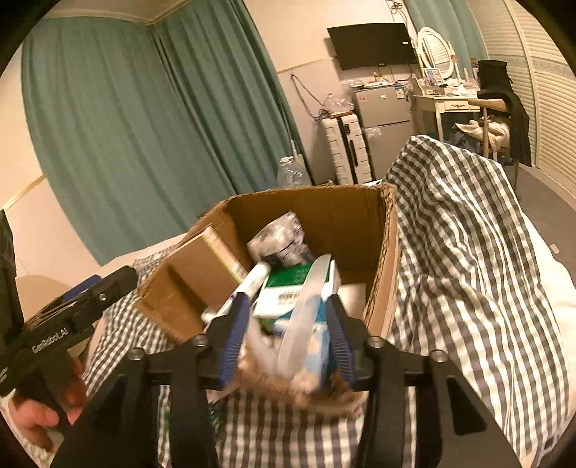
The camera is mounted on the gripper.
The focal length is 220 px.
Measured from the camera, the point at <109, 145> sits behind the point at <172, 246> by 27.9 cm.
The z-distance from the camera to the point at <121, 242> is 98.5 cm.
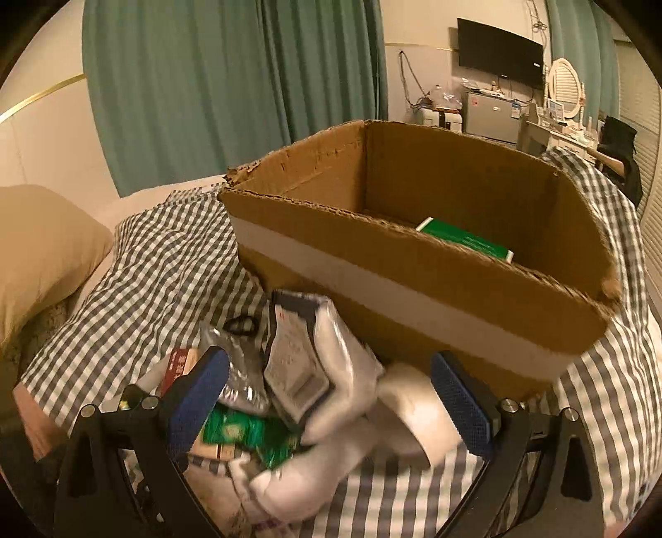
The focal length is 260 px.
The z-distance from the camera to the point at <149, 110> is 71.8 cm.
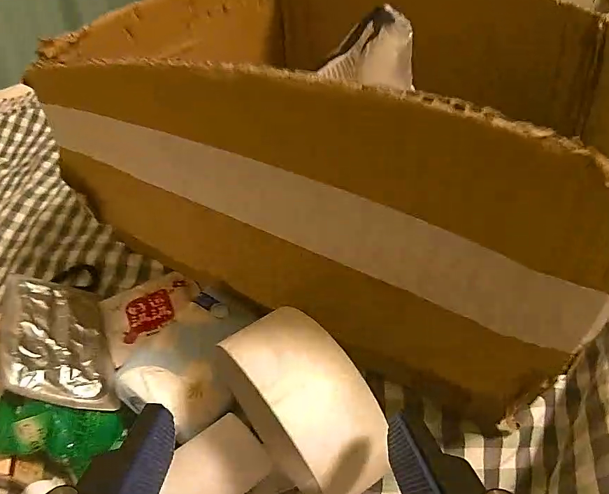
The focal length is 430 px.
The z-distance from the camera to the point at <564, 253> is 9.7 cm.
